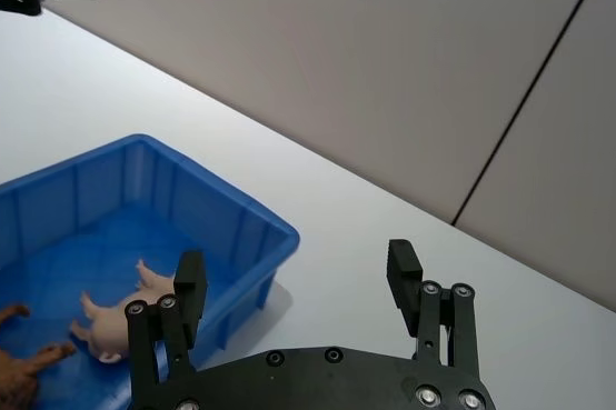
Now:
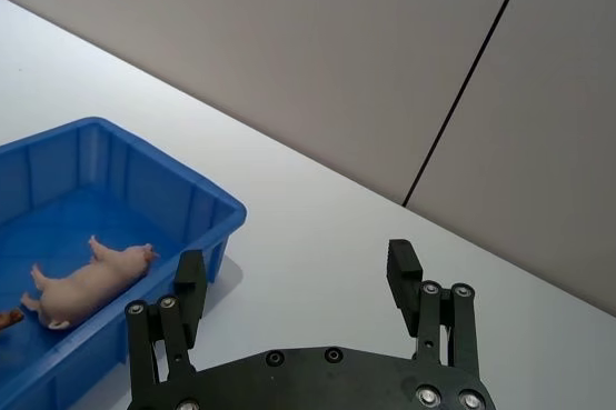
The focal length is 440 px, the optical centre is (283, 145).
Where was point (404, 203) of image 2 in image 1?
[453, 223]
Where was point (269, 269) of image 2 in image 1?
[319, 295]
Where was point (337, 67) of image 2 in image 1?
[385, 79]
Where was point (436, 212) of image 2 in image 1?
[488, 233]
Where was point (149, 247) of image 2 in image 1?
hidden
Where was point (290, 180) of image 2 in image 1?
[335, 197]
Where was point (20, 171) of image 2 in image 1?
[68, 191]
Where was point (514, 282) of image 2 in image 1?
[576, 312]
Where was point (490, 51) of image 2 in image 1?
[555, 66]
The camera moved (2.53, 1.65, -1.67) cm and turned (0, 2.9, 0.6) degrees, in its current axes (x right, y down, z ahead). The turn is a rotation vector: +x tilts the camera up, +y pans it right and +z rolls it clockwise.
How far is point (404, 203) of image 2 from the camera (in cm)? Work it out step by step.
Match in image 1: (453, 223)
Lens distortion: small
With the camera's turn undone = (453, 223) rotated by (0, -2.9, -0.6) degrees = (429, 220)
Shift in x = 429 − 404 = 25 px
Pixels from centre = 429 − 283 = 146 px
Depth = (focal length × move right − pixels from centre × move ahead) ÷ shift = (440 × 2.53 − 146 × (-1.67)) ÷ 25 = (1113.2 − (-243.82)) ÷ 25 = 1357.02 ÷ 25 = 54.3 cm
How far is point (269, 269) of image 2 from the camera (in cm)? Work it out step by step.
Match in image 1: (319, 295)
Lens distortion: small
With the camera's turn undone = (319, 295) rotated by (0, -2.9, -0.6) degrees = (298, 294)
Shift in x = 298 − 269 = 29 px
Pixels from centre = 298 − 283 = 15 px
Depth = (focal length × move right − pixels from centre × move ahead) ÷ shift = (440 × 2.53 − 15 × (-1.67)) ÷ 29 = (1113.2 − (-25.05)) ÷ 29 = 1138.25 ÷ 29 = 39.2 cm
